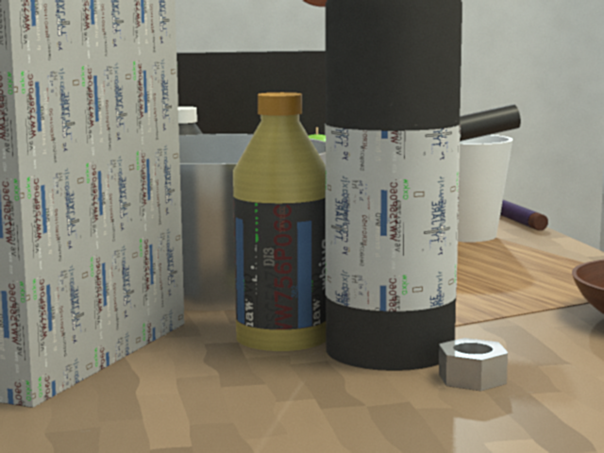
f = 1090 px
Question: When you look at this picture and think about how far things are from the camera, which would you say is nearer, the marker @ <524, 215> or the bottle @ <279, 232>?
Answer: bottle

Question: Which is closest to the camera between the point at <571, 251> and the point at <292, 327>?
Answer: point at <292, 327>

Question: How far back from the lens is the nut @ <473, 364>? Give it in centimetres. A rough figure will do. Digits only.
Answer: 66

